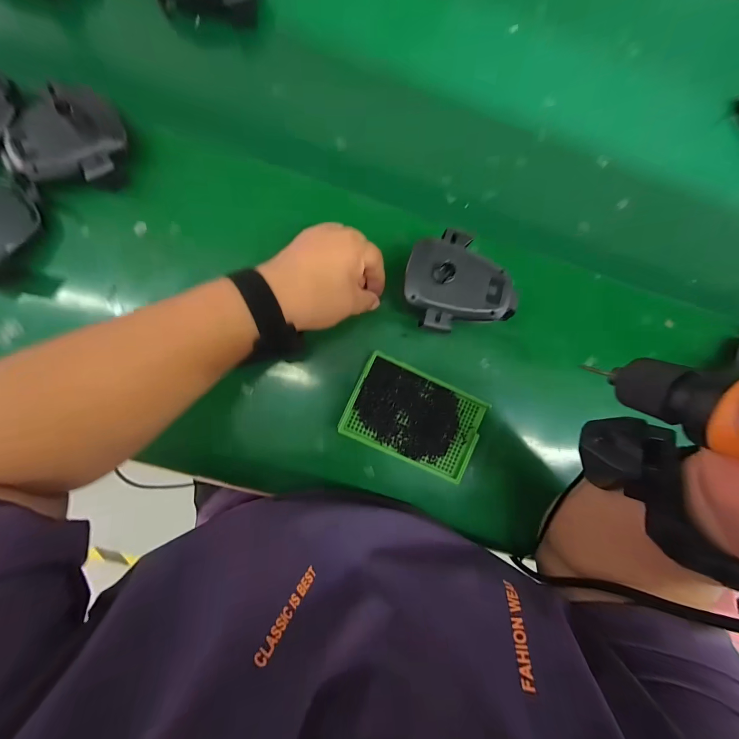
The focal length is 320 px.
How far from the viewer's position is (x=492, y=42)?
44.6 cm

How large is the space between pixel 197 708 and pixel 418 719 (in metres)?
0.112

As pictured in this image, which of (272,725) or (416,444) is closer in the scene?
(272,725)

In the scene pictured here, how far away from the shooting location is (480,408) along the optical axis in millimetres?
343

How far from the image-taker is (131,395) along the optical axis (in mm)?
234

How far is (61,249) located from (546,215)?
1.991 ft

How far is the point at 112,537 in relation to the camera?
16.15 inches

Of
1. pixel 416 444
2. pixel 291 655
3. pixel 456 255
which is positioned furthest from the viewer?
pixel 416 444

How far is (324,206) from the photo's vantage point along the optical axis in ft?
1.926

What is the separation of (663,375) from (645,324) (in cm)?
30.8

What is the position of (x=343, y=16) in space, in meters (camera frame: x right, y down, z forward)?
(-0.039, -0.525, 0.474)

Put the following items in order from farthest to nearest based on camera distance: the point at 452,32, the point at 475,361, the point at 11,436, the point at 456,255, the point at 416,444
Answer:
the point at 452,32, the point at 475,361, the point at 416,444, the point at 456,255, the point at 11,436

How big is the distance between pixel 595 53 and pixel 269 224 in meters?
0.504

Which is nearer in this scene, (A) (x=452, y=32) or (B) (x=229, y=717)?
(B) (x=229, y=717)

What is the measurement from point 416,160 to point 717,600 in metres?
0.627

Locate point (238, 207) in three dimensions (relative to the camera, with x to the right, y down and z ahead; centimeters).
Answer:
(-21.9, -27.0, 53.0)

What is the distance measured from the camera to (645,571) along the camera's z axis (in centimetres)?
21.3

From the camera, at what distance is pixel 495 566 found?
10.15 inches

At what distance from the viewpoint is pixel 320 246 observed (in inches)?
10.27

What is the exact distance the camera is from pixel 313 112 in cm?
52.3

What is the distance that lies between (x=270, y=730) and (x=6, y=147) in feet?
1.592

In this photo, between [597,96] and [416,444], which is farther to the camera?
[597,96]

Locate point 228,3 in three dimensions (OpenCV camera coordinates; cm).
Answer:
(-14.3, -37.3, 32.4)
